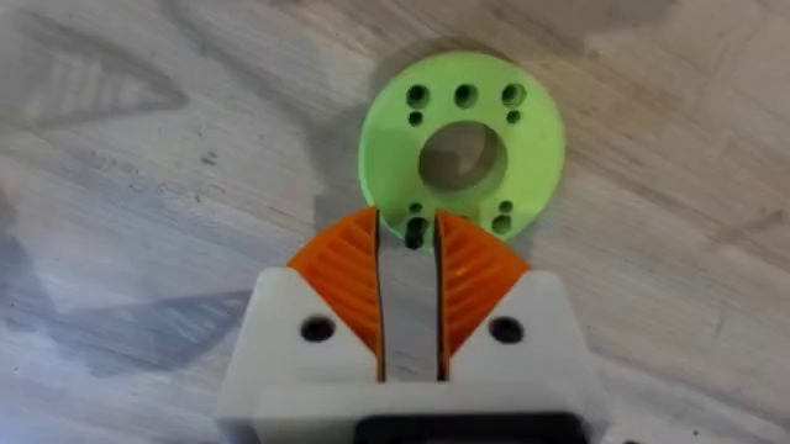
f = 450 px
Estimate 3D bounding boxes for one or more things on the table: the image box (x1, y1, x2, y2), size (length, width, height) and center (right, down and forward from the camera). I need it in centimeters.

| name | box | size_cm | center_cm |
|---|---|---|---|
| green ring disc | [358, 52, 565, 248] | [8.6, 7.8, 2.1] | [2.9, -3.3, 19.9] |

